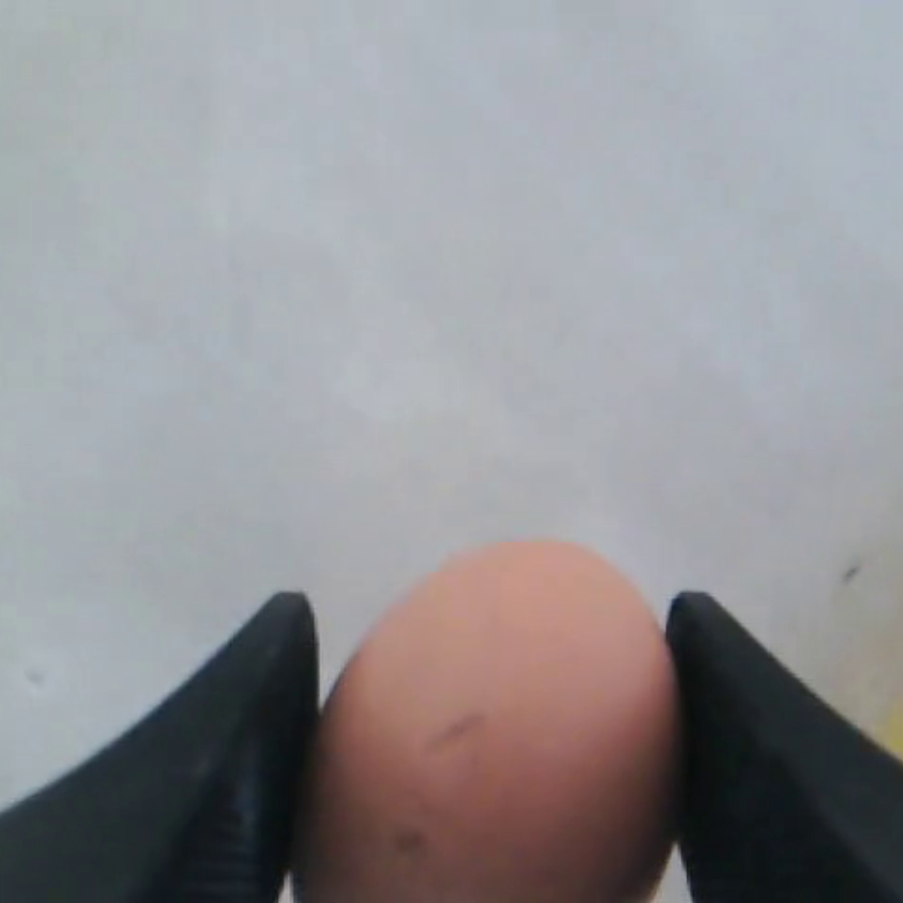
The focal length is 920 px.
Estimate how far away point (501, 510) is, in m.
0.165
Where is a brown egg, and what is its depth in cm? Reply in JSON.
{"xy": [495, 766], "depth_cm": 8.5}
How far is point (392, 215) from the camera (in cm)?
15.2
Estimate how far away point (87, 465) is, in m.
0.150
